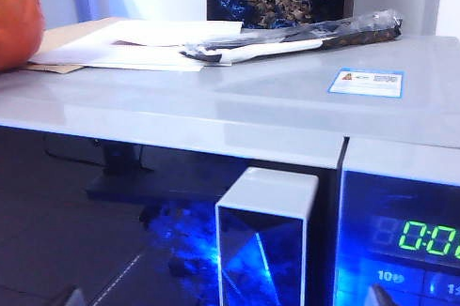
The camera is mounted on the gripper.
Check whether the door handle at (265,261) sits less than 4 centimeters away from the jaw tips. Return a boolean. False
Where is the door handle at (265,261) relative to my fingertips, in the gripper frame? Right: 0.8 centimeters, down: 5.3 centimeters, forward: 5.4 centimeters
